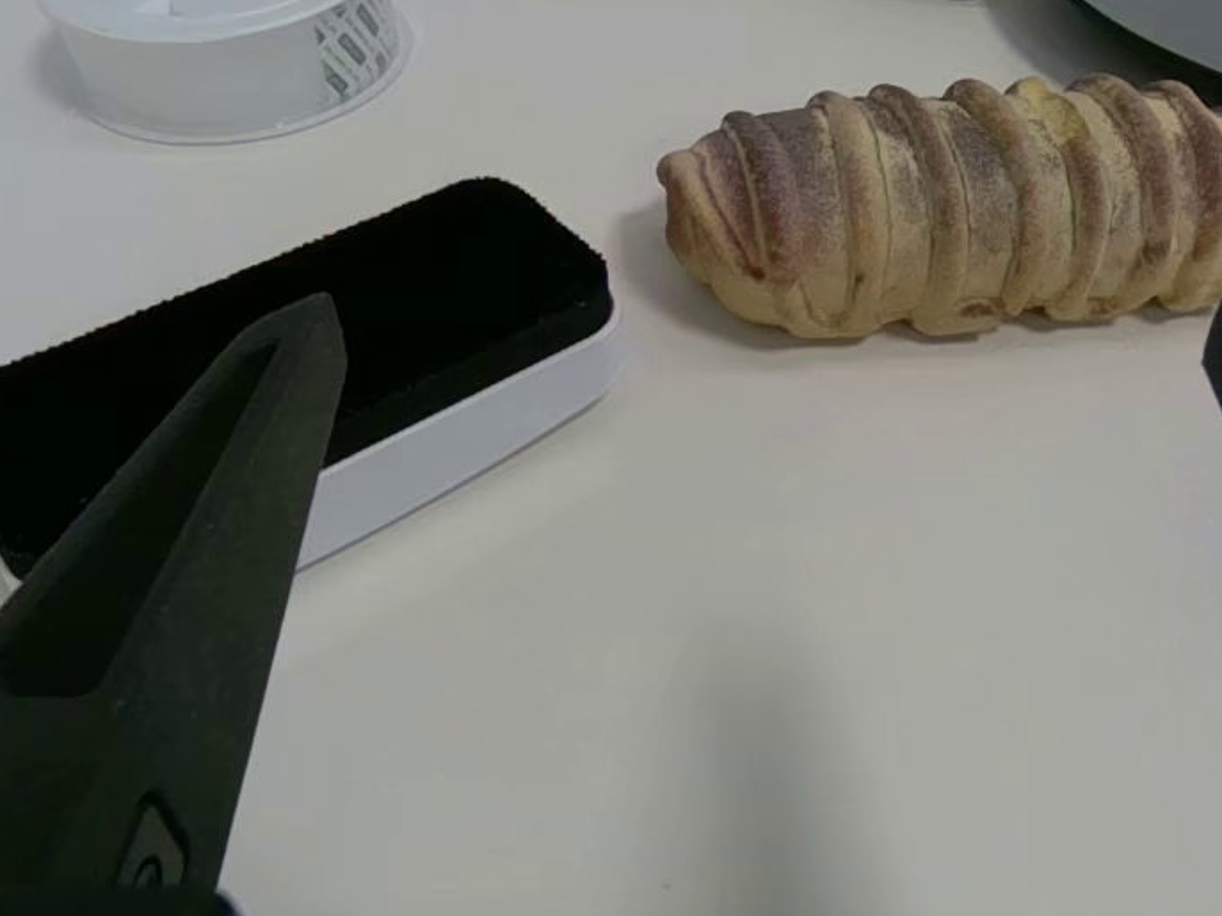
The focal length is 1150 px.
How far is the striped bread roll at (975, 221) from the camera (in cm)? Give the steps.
Real size ≈ 5.9 cm
Edges: (967, 80), (982, 329)
Size in the image = √((982 - 967)² + (329 - 80)²) = 249 px
Distance = focal length · real size / size in the image = 1150 · 5.9 / 249 = 27.2 cm
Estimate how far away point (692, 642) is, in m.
0.210
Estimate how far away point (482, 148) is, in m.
0.334
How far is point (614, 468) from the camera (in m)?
0.241
